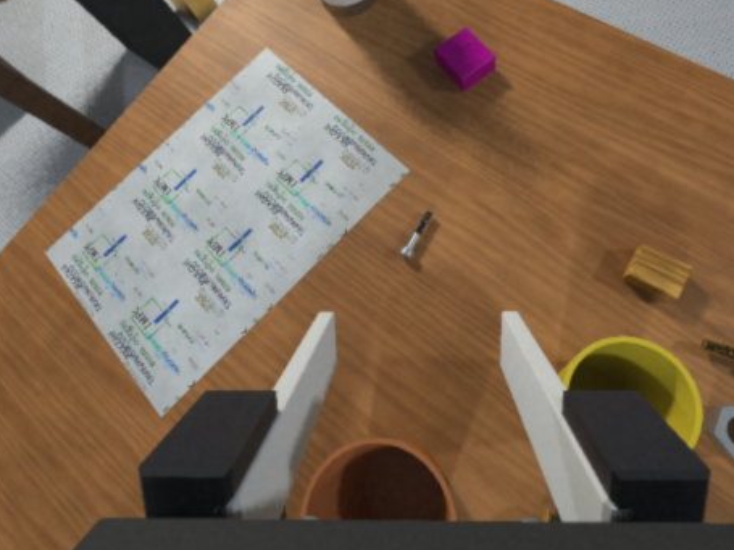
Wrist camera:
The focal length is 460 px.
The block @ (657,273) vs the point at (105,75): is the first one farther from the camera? No.
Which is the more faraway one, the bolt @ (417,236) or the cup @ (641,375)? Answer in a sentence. Checking the bolt @ (417,236) against the cup @ (641,375), the farther from the camera turns out to be the bolt.
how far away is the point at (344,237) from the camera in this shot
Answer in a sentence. The distance between the lens and the point at (344,237) is 40.2 cm.
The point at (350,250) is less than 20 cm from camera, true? No.
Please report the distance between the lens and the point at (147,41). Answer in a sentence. Judging by eye, the point at (147,41) is 126.9 cm from the camera.
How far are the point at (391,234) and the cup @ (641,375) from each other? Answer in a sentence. The direct distance between the point at (391,234) and the cup @ (641,375) works out to 21.3 cm.
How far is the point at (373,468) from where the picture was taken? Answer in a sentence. The image puts the point at (373,468) at a depth of 35.3 cm.
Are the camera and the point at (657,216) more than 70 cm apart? No.
